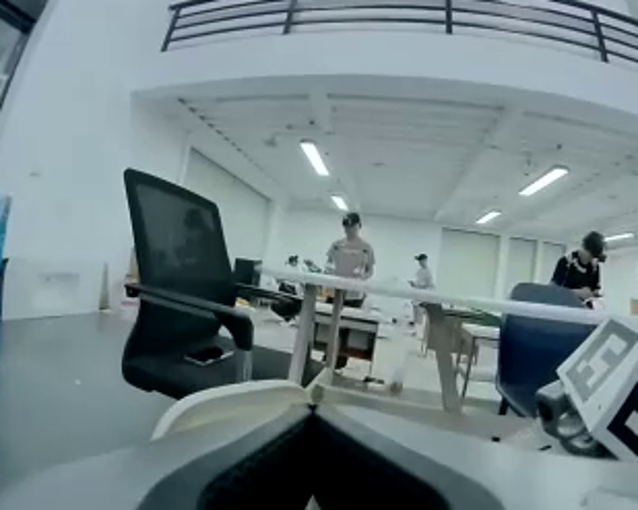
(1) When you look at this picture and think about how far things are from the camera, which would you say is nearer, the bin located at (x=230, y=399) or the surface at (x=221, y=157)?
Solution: the bin located at (x=230, y=399)
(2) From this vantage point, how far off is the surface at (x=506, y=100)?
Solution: approximately 2.26 meters
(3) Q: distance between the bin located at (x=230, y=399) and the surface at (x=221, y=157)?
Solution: approximately 4.97 meters
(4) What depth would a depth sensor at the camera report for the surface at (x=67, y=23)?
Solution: approximately 1.89 meters
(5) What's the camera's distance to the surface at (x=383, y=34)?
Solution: approximately 2.26 meters
